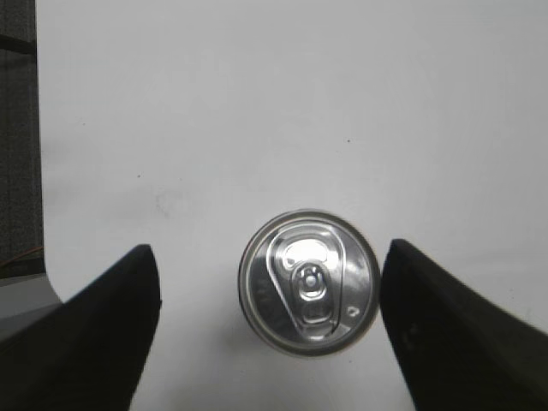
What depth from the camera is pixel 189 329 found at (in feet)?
0.97

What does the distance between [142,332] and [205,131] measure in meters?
0.23

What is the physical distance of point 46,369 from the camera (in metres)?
0.07

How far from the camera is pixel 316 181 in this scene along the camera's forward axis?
0.31 meters

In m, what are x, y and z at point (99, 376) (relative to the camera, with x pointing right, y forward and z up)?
(-0.034, 0.083, -0.036)

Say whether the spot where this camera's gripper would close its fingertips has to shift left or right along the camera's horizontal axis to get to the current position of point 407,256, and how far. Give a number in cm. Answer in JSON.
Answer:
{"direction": "right", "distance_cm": 3.5}

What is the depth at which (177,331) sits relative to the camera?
0.969ft

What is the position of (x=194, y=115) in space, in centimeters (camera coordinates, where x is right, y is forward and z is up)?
(-6.3, 32.7, 5.8)

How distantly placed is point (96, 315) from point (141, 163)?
252mm

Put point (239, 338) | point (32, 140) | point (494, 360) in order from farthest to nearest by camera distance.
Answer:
point (32, 140) > point (239, 338) > point (494, 360)

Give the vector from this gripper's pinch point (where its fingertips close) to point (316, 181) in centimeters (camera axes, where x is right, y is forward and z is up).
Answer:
(3.1, 19.0, 3.2)

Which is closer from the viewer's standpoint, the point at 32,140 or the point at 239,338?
the point at 239,338

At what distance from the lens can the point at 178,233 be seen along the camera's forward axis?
309 mm

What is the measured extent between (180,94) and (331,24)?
13.2 cm

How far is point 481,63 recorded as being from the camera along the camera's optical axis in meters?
0.32

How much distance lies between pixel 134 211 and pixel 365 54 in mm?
214

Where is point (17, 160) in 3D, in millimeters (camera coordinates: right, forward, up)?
(-735, 1207, 84)

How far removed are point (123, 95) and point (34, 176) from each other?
102.9cm

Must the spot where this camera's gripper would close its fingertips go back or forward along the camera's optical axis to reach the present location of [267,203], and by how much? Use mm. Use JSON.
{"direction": "forward", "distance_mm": 189}

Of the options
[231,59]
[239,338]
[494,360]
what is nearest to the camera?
[494,360]

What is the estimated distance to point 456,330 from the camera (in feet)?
0.26

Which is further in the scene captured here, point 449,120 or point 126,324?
point 449,120

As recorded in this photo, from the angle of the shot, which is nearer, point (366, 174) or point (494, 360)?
point (494, 360)

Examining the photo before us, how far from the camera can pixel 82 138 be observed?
0.33 meters

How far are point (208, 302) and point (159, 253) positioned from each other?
0.166ft

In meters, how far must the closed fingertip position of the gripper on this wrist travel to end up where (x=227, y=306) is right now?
0.19

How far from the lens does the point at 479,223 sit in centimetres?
29.9
